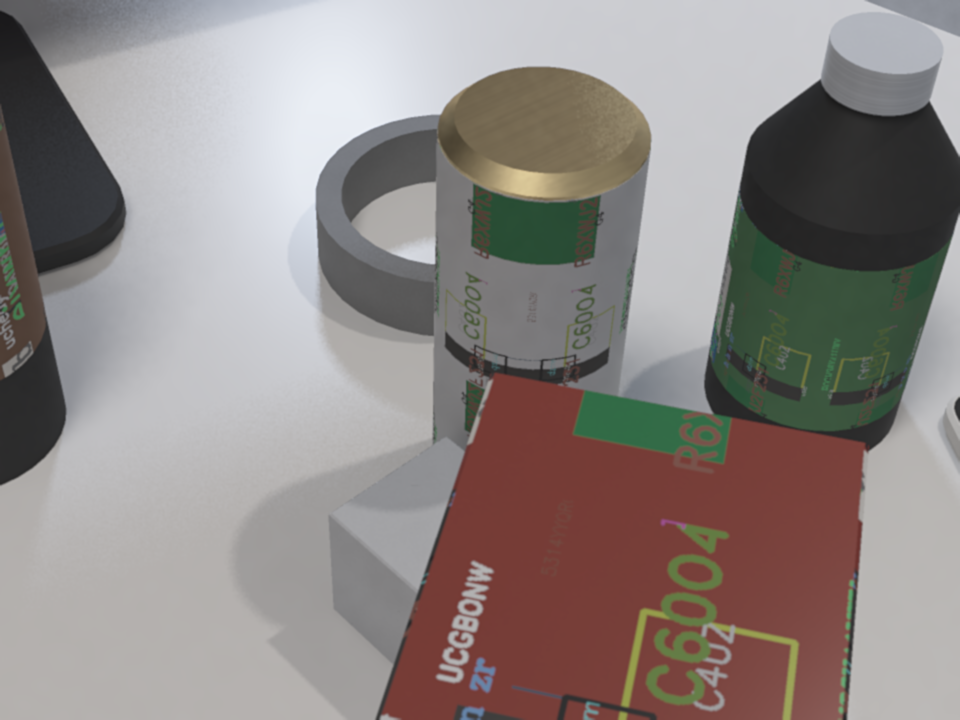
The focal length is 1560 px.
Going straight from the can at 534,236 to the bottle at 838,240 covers 9.8 centimeters.
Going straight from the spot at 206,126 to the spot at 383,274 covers 13.4 centimeters.
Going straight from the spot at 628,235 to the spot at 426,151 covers 19.5 centimeters.
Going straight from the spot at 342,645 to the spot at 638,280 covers 18.2 centimeters.
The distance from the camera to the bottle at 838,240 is 42.4 centimeters.
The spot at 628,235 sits 38.9 centimeters from the camera.
